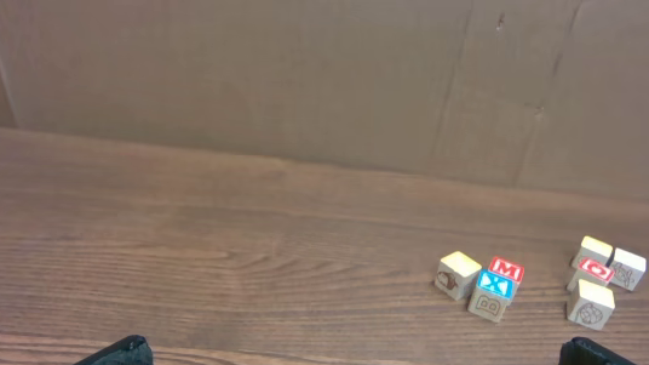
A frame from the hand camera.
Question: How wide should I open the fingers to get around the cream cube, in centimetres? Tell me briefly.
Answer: 3.4 cm

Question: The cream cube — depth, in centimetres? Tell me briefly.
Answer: About 36.1 cm from the camera.

